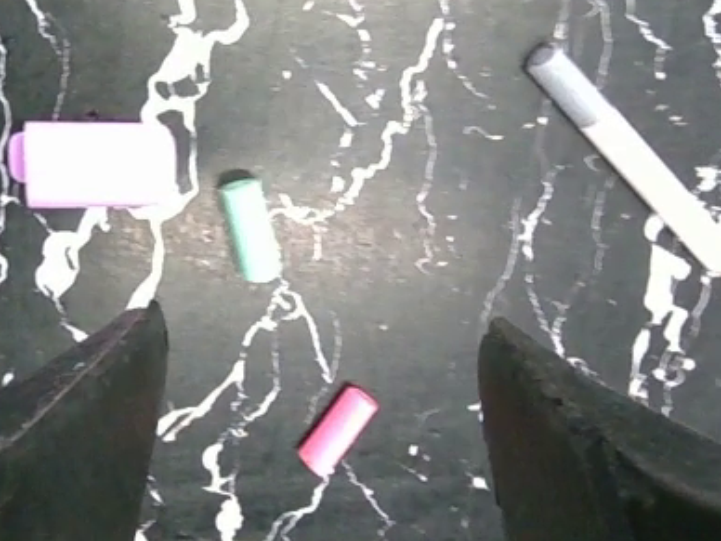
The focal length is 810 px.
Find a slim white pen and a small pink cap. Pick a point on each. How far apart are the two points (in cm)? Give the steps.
Slim white pen: pixel (608, 132), depth ≈ 27.2 cm
Small pink cap: pixel (352, 408), depth ≈ 27.7 cm
Gap across the image ≈ 12.8 cm
Depth gap = 27.7 - 27.2 = 0.5 cm
Straight-line distance = √(gap across the image² + depth gap²) = √(12.8² + 0.5²) = 12.8 cm
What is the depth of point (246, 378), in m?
0.268
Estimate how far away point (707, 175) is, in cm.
29.8
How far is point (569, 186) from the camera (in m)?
0.283
